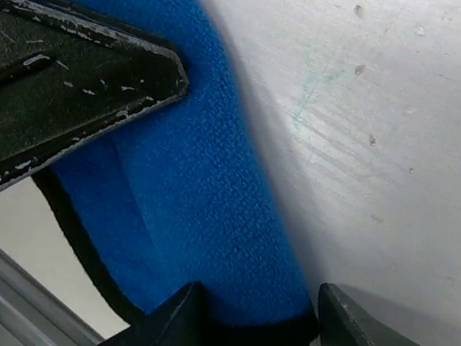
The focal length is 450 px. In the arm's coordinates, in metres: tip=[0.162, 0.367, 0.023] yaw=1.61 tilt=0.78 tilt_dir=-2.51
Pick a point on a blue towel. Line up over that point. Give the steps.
Blue towel: at (162, 204)
Going straight down, the gripper lands at: (260, 294)
Gap right in the image ≈ -0.034 m
Gap up in the image ≈ 0.028 m
Image right, in the arm's axes = (cos(yaw), sin(yaw)) = (cos(1.61), sin(1.61)) = (-0.039, 0.999)
Image up, in the arm's axes = (-sin(yaw), cos(yaw)) = (-0.999, -0.039)
Move = gap right × image right + gap up × image up = -0.034 × (-0.039, 0.999) + 0.028 × (-0.999, -0.039) = (-0.027, -0.035) m
New position = tip + move = (0.162, 0.367) + (-0.027, -0.035) = (0.135, 0.332) m
Length of the move = √((-0.027)² + (-0.035)²) = 0.044 m
Lined up before moving (within 0.02 m)? 0.044 ≥ 0.02, so no
